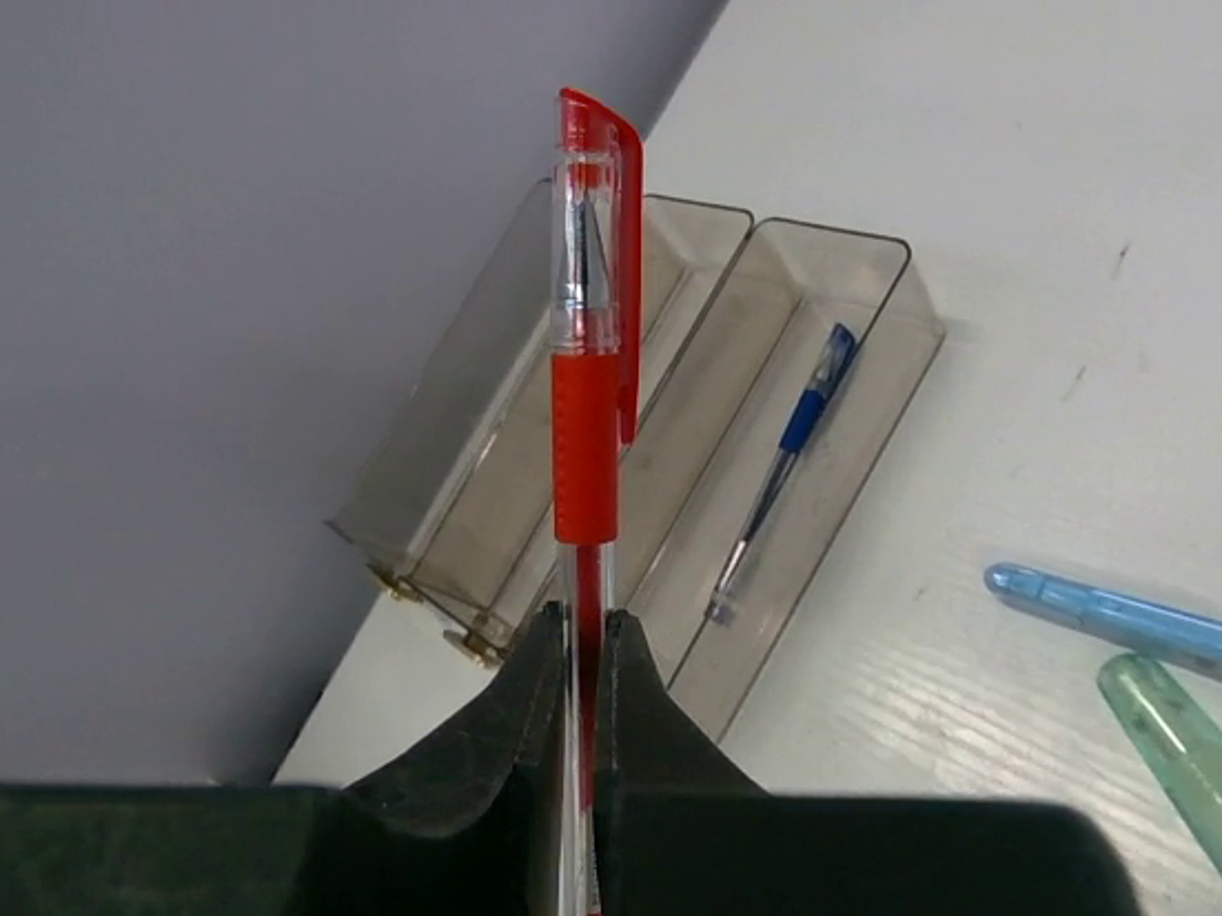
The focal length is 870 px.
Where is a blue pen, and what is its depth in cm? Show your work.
Pixel: (832, 371)
Edges: (710, 619), (851, 330)
Size in the image = sqrt((851 - 710)^2 + (619 - 330)^2) = 322 px
True size ≈ 14.7 cm
Distance from the camera = focal length * true size / size in the image = 870 * 14.7 / 322 = 39.7 cm
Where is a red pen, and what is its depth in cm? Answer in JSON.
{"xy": [595, 304], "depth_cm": 12.8}
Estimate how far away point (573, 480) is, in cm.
13.3
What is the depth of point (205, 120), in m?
0.410
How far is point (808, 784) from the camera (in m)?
0.343
